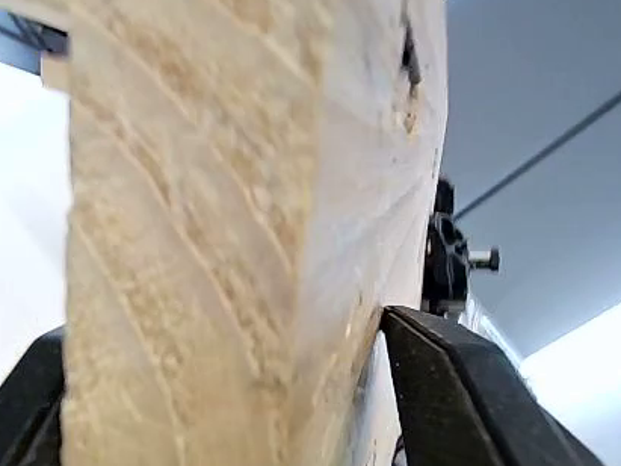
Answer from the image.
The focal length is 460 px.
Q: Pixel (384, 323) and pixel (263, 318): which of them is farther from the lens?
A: That would be pixel (384, 323).
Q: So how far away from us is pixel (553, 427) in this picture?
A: Estimated at 5.9 centimetres.
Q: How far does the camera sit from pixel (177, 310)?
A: That's 5.2 centimetres.
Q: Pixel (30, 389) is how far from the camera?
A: 5.9 centimetres.
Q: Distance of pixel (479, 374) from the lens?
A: The depth is 6.5 centimetres.
